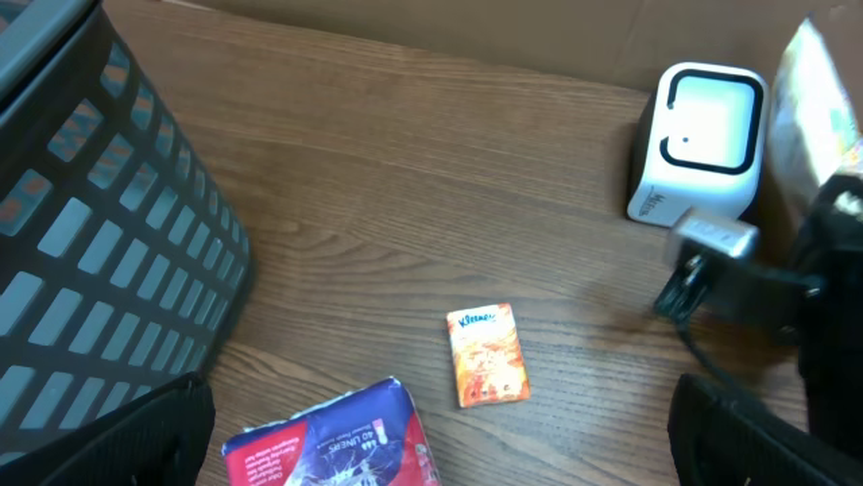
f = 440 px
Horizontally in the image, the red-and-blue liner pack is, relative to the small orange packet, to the left.
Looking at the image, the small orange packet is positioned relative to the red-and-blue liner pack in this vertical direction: up.
